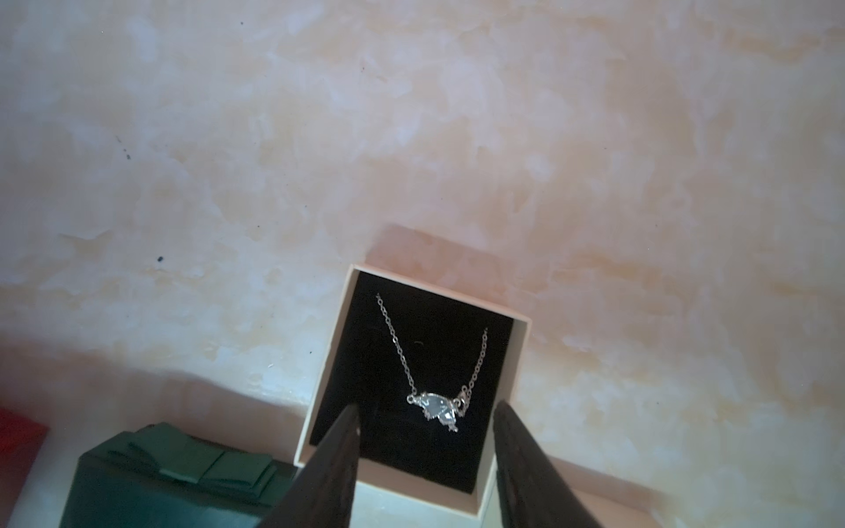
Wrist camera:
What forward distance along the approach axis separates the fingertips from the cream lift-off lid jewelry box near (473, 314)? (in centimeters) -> 6.8
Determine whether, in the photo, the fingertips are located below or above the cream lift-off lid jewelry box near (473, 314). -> below
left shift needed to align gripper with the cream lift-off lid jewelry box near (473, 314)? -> no
